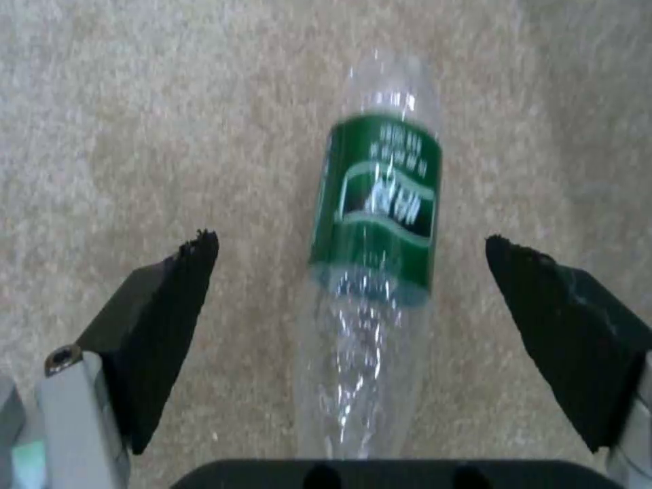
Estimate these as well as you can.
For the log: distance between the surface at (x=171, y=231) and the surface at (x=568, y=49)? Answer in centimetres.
~30.0 cm
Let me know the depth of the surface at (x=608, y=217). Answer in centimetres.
~21.6 cm
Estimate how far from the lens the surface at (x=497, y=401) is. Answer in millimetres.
~182 mm
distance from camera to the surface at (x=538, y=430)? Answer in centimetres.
~17.8 cm
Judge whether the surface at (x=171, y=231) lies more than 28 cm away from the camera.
No
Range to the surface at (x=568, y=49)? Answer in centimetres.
~25.1 cm
